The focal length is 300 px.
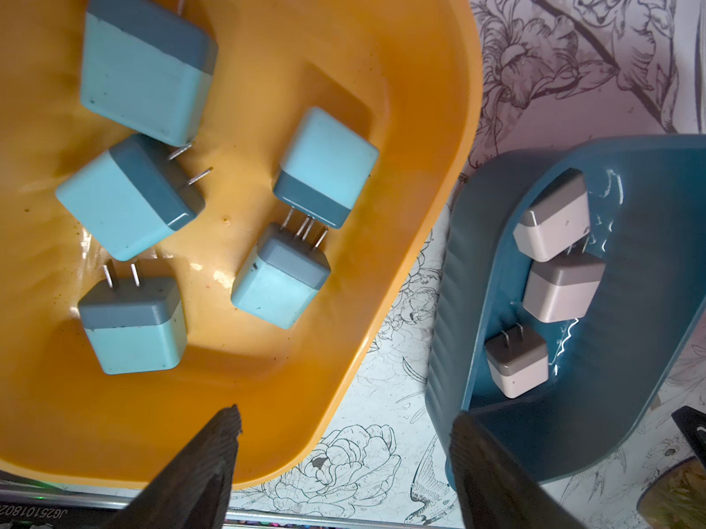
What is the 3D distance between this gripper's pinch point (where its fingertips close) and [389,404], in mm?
188

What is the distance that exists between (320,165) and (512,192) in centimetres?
9.3

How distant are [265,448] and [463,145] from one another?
187 mm

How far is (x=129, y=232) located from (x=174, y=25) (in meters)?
0.085

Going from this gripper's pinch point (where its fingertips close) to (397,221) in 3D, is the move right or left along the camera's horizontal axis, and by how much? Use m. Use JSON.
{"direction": "right", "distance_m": 0.023}

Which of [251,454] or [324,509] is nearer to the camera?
[251,454]

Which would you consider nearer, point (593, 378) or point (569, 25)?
point (569, 25)

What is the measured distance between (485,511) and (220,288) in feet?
0.552

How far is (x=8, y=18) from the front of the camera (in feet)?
0.296

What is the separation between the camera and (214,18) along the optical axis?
13.5 cm

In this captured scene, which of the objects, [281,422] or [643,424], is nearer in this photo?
[281,422]

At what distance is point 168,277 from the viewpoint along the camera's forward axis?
17.5 centimetres

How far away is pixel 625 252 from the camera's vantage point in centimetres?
21.8

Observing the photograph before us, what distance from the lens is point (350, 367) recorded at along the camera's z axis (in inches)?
5.98

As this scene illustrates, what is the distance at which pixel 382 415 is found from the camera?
0.272 metres

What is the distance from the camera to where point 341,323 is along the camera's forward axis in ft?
0.558

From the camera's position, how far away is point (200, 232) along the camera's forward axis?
17.3 cm

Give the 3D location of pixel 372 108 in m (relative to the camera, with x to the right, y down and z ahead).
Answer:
(0.011, -0.082, 0.165)

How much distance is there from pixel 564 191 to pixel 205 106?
209mm

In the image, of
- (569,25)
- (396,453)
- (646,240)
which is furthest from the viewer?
(396,453)

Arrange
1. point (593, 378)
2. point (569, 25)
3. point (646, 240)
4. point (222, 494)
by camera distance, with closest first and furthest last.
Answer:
point (222, 494), point (569, 25), point (646, 240), point (593, 378)

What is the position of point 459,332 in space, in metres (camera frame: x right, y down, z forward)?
(0.065, 0.039, 0.184)

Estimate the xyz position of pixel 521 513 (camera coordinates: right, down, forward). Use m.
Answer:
(0.033, 0.046, 0.059)

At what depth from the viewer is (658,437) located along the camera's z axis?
1.338ft

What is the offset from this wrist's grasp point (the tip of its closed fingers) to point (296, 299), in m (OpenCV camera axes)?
(-0.032, -0.030, 0.076)

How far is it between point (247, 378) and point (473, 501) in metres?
0.172

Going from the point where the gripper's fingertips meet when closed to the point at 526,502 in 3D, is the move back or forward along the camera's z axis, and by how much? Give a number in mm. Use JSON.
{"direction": "back", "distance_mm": 36}
